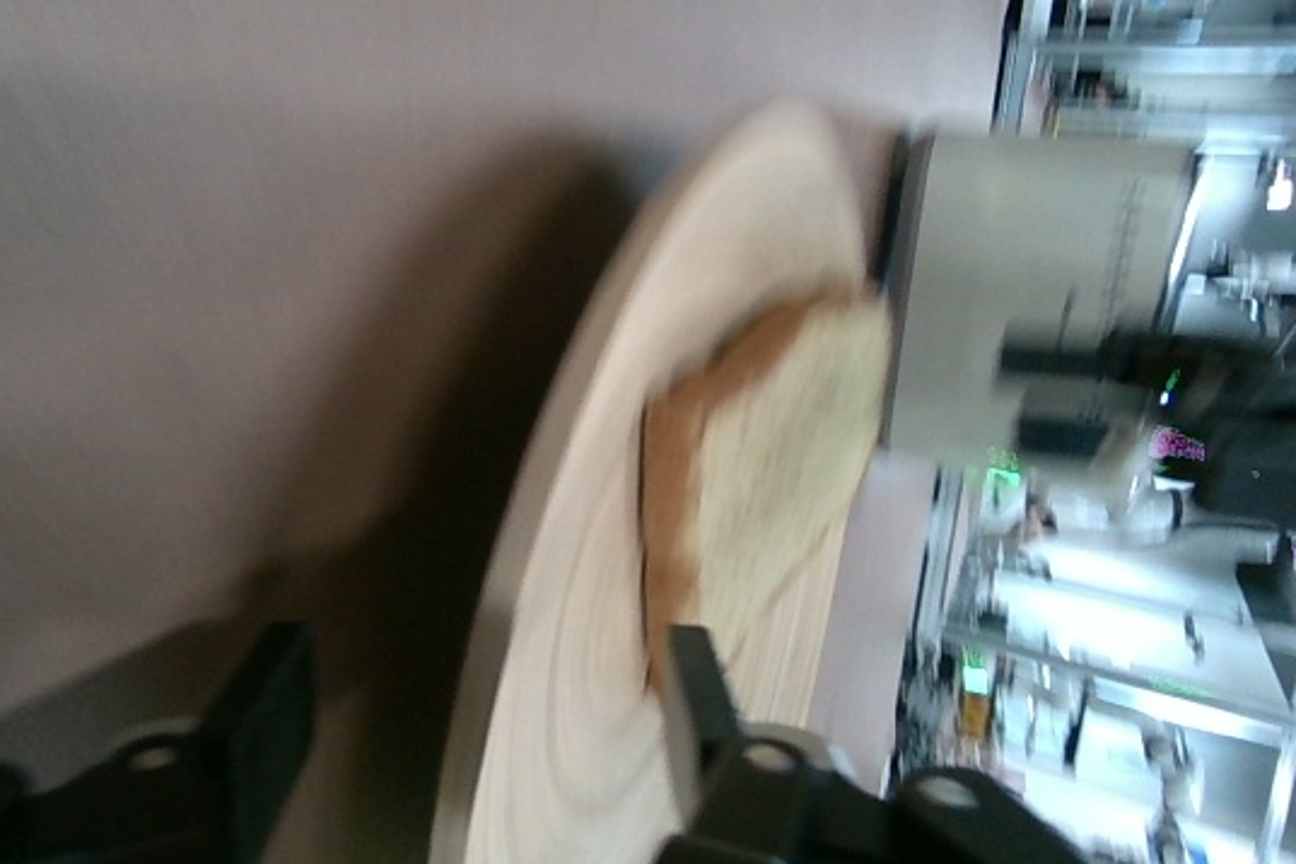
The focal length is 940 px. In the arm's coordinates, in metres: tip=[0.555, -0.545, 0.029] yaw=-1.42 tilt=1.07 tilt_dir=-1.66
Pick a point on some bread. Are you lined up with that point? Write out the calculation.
Bread: pixel (756, 447)
Spot straight below the gripper: (481, 702)
Offset right in the image ≈ 0.148 m
Offset up in the image ≈ -0.006 m, ignoring height (the point only appears above the landing spot because of the viewpoint)
Image right, in the arm's axes = (cos(yaw), sin(yaw)) = (cos(-1.42), sin(-1.42)) = (0.150, -0.989)
Image up, in the arm's axes = (-sin(yaw), cos(yaw)) = (0.989, 0.150)
Move = offset right · image right + offset up · image up = 0.148 · (0.150, -0.989) + (-0.006) · (0.989, 0.150) = (0.016, -0.147) m
Goal = tip + move = (0.555, -0.545) + (0.016, -0.147) = (0.571, -0.692) m
Length of the move = √(0.016² + (-0.147)²) = 0.148 m
Lined up (within 0.02 m)? 0.148 ≥ 0.02, so no
